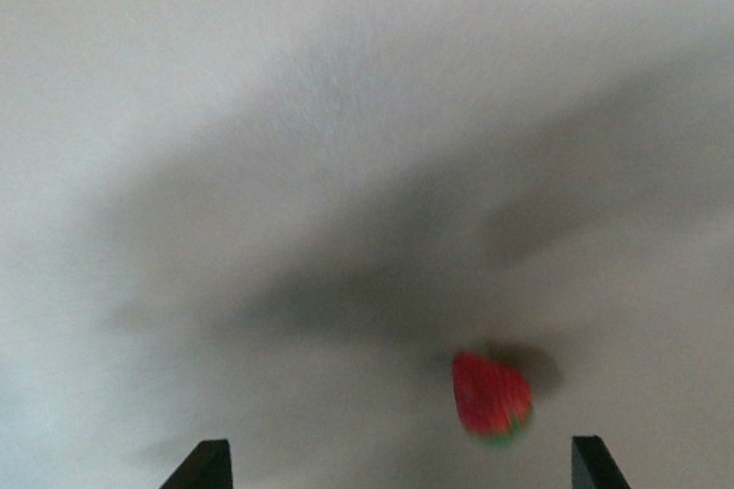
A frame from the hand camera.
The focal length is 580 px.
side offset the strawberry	1.2in to the right
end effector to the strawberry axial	2.3in
